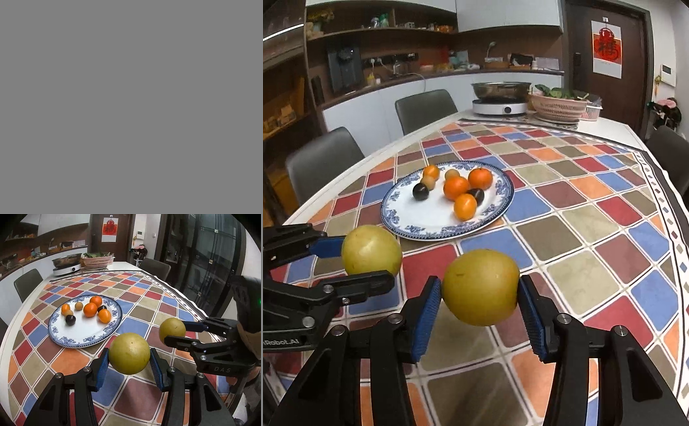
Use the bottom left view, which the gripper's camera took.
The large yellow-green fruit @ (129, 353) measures 4 cm across.
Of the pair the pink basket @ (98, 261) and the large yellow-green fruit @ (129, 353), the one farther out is the pink basket.
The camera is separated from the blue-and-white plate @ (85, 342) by 19 cm.
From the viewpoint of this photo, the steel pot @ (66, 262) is 52 cm away.
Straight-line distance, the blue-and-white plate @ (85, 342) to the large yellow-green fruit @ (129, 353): 14 cm.
